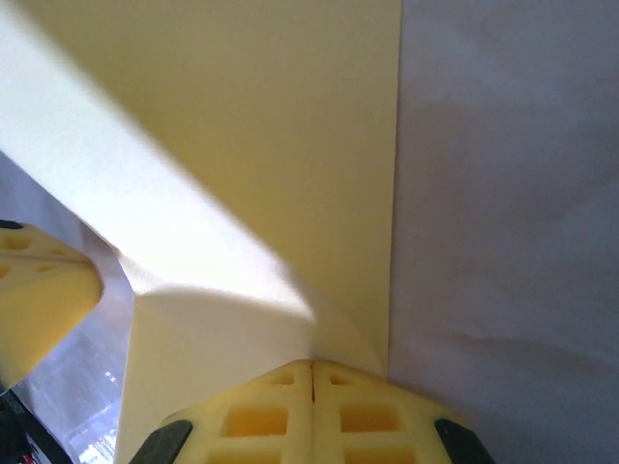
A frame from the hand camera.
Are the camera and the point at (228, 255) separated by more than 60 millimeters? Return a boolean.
true
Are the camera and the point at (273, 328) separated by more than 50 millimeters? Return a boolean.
true
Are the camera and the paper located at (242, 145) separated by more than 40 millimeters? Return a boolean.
true
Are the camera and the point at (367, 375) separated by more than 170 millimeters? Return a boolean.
false
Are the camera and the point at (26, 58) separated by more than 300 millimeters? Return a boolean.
false
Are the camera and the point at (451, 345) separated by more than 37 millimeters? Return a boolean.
true
